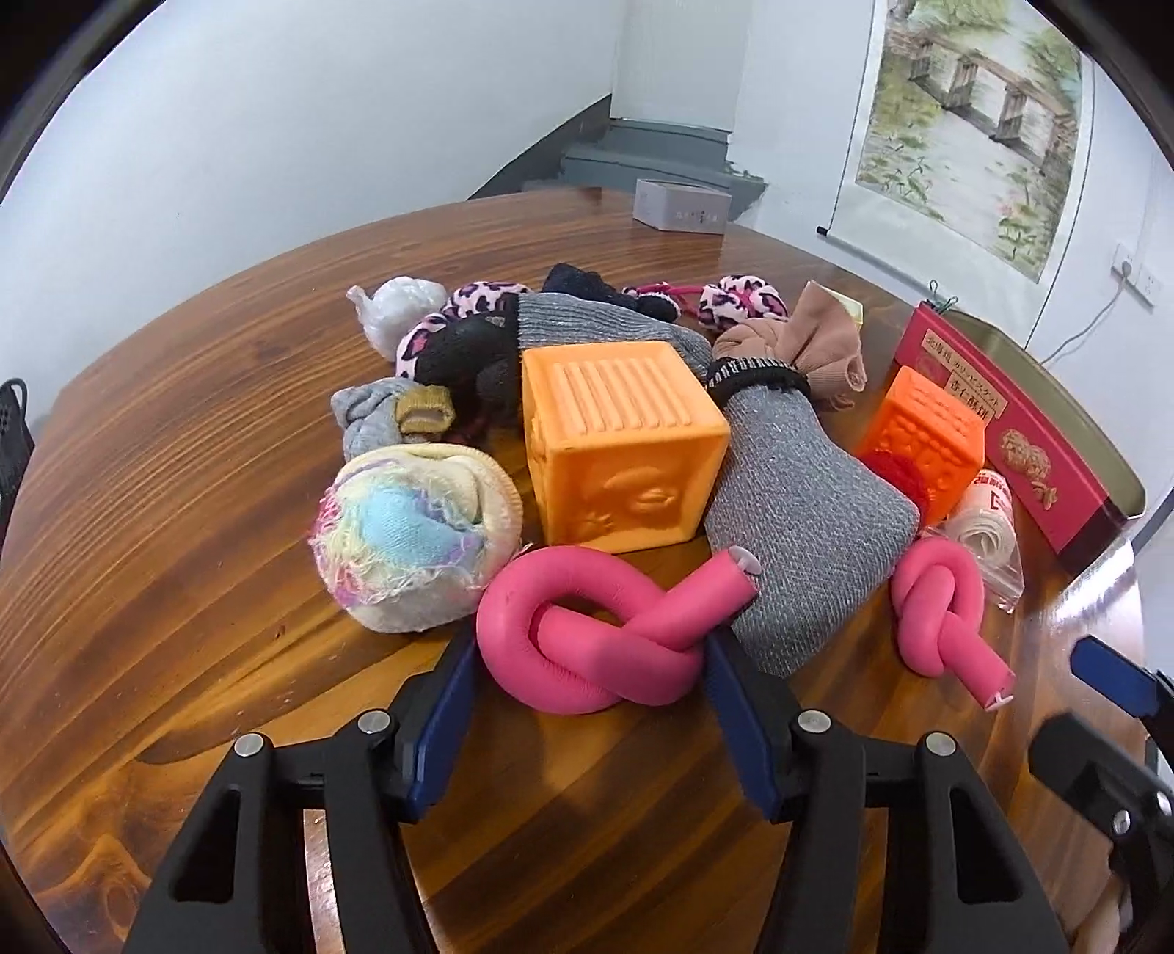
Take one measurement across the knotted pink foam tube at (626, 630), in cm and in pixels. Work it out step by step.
Actual span ~ 5.8 cm
Edges: (477, 629), (708, 631)
Apparent span = sqrt((708 - 477)**2 + (631 - 629)**2) = 231 px
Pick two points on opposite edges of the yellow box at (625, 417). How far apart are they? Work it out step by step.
Actual span ~ 7.2 cm
Edges: (620, 342), (635, 549)
Apparent span = sqrt((635 - 620)**2 + (549 - 342)**2) = 208 px
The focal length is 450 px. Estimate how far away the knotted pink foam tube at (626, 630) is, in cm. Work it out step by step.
Depth = focal length * actual span / apparent span = 450 * 5.8 / 231 = 11.3 cm
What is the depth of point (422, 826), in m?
0.094
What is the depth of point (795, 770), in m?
0.066
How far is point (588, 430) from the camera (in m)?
0.120
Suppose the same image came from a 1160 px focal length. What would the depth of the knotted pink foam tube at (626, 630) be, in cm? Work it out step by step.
Depth = focal length * actual span / apparent span = 1160 * 5.8 / 231 = 29.1 cm
